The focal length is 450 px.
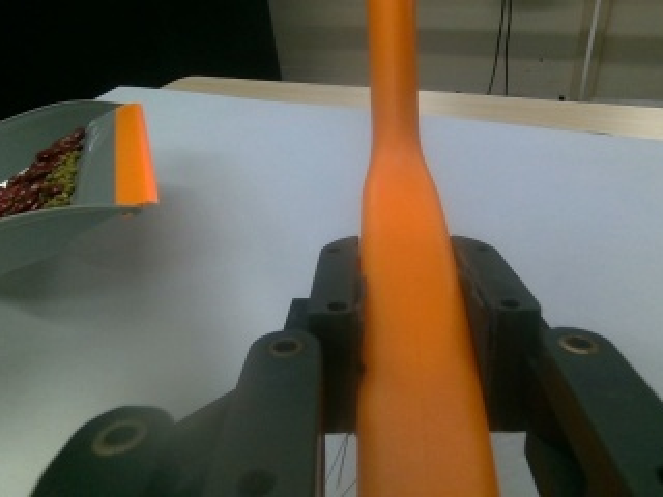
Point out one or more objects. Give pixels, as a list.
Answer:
- dustpan (19,195)

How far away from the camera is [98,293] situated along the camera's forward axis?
268mm

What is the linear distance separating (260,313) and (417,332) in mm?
155

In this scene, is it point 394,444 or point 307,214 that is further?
point 307,214

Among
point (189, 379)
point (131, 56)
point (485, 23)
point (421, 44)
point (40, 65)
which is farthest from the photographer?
point (421, 44)

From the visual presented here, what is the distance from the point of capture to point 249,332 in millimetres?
222

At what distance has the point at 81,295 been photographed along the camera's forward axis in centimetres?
27.0

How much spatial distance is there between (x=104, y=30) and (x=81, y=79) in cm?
10.9

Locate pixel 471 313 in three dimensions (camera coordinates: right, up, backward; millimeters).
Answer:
(27, -13, -86)

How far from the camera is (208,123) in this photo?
44.6cm

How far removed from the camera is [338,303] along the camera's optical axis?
8.3 centimetres

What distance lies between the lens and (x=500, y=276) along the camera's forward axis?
8.8 centimetres

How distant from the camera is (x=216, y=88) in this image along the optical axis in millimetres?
587

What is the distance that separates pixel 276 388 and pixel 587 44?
143.9 cm

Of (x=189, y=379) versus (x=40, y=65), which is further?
(x=40, y=65)

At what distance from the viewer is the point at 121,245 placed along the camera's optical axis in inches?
11.95

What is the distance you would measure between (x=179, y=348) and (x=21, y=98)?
791 millimetres

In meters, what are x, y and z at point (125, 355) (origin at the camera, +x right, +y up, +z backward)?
(-0.100, -0.052, -0.227)
